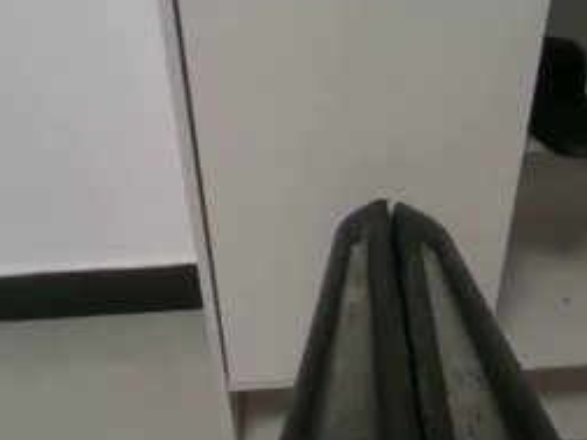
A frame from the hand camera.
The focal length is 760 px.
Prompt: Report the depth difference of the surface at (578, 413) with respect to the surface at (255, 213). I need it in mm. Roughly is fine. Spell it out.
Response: Two hundred twenty-three millimetres

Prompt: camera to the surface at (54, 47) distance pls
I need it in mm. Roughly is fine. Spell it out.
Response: Seven hundred fifty-four millimetres

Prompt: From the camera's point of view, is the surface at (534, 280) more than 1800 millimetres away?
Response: No

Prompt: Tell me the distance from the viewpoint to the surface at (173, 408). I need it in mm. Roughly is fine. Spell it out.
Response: Eight hundred thirty millimetres

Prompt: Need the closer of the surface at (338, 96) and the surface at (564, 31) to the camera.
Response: The surface at (338, 96)

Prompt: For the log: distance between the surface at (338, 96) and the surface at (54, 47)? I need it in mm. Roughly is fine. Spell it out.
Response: Three hundred sixty-nine millimetres

